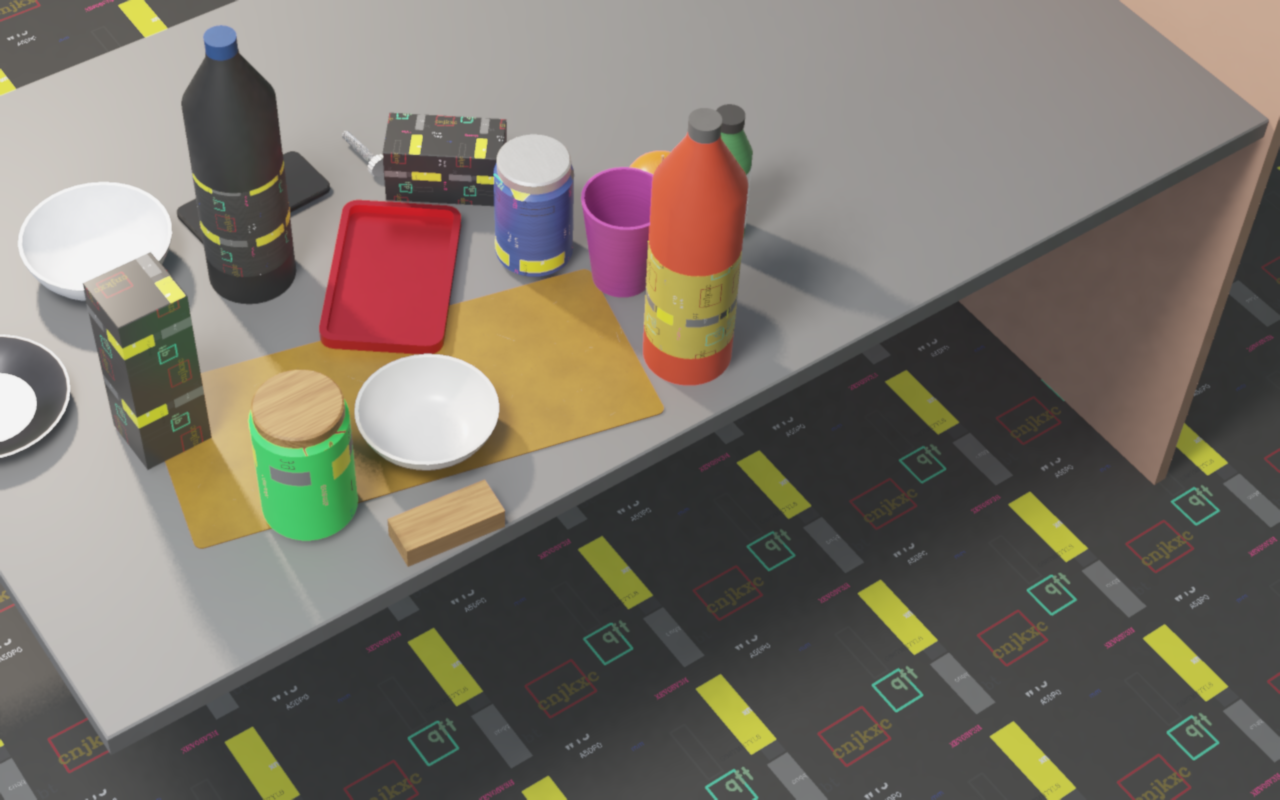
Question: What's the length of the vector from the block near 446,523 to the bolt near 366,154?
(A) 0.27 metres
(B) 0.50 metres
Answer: B

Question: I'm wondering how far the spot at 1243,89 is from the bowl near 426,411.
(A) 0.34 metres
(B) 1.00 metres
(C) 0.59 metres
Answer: B

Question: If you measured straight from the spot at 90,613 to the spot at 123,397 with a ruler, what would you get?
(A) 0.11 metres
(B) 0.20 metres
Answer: B

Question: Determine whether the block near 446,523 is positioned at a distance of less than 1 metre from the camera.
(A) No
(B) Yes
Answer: A

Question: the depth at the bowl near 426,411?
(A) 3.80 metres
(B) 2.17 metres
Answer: B

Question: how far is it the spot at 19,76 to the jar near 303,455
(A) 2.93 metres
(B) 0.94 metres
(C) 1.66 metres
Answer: C

